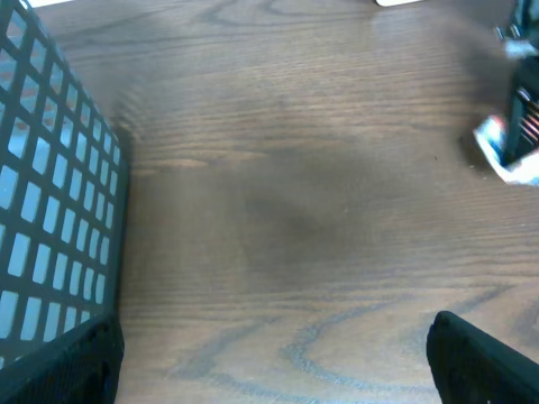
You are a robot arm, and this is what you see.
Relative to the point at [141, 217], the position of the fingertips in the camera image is lower.
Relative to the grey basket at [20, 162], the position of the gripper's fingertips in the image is lower.
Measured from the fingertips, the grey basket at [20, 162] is 227 millimetres away.
